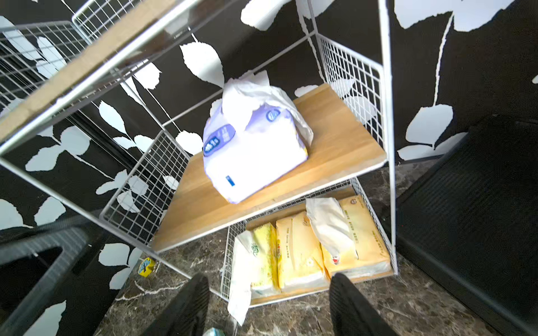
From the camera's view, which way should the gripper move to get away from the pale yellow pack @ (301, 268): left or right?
Left.
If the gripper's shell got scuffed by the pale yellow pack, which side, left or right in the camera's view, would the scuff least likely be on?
Left.
